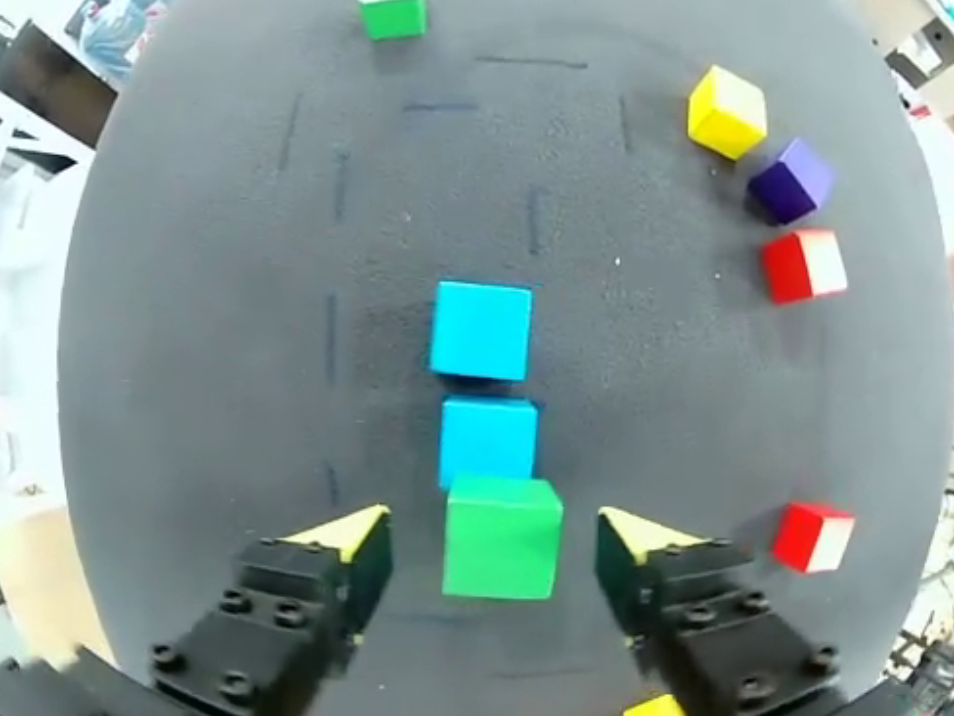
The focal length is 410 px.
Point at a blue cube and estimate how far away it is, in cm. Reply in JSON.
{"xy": [479, 319], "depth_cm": 13.3}
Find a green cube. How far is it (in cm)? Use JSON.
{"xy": [501, 521], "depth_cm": 10.3}
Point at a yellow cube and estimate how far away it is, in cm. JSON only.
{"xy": [728, 120], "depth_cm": 14.3}
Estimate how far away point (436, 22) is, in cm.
16.7
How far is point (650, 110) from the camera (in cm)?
16.9
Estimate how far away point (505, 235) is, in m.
0.164
